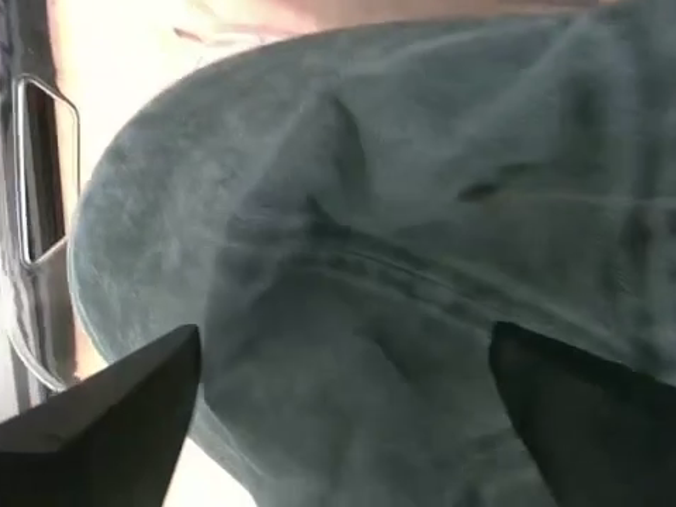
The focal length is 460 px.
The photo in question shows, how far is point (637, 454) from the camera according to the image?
0.226ft

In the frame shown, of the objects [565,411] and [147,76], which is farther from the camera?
[147,76]

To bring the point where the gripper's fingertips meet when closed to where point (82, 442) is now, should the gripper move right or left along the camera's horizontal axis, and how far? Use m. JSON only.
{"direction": "left", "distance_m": 0.035}

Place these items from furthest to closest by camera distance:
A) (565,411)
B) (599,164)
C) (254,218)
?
(254,218) > (599,164) > (565,411)

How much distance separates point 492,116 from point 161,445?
103 millimetres

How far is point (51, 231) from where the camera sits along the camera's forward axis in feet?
0.91

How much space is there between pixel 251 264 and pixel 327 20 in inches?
5.13

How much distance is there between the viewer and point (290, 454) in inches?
5.52

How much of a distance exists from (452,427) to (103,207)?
131mm

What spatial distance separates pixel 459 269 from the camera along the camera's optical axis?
12.2 centimetres

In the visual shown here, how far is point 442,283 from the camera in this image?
0.12 metres

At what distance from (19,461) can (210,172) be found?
0.11m

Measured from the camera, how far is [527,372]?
94 millimetres

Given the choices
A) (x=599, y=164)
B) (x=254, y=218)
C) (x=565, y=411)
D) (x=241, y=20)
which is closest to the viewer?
(x=565, y=411)

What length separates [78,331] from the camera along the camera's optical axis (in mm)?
308

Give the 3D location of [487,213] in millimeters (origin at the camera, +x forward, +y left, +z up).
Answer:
(118, -37, 10)

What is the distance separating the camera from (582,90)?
0.11 meters

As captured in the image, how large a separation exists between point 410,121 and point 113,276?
10.7cm

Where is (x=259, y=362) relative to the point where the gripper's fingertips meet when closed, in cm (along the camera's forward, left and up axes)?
(3.1, 2.5, -1.4)

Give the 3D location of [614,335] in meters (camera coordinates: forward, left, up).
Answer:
(0.119, -0.068, -0.021)

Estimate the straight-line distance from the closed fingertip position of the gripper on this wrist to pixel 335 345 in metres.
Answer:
0.03

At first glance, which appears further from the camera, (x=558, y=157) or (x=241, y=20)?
(x=241, y=20)

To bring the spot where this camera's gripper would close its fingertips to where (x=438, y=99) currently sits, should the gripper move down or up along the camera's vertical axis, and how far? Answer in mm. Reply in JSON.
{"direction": "up", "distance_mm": 59}

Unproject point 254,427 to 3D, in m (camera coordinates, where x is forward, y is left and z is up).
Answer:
(0.139, 0.026, -0.054)

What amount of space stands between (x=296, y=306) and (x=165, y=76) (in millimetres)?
165

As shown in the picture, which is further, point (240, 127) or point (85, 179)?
point (85, 179)

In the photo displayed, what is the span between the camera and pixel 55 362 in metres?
0.30
